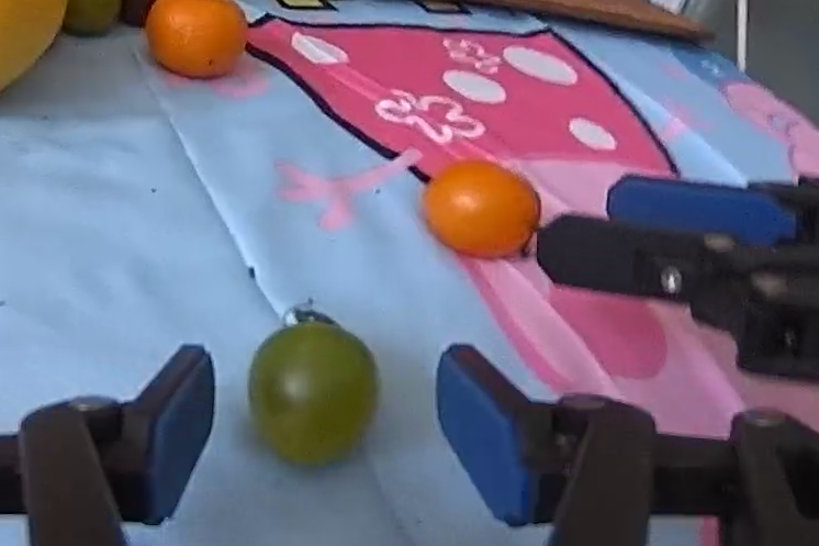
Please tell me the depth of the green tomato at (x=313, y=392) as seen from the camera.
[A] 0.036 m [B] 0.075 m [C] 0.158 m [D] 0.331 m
[C] 0.158 m
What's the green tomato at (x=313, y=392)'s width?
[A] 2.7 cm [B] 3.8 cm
[A] 2.7 cm
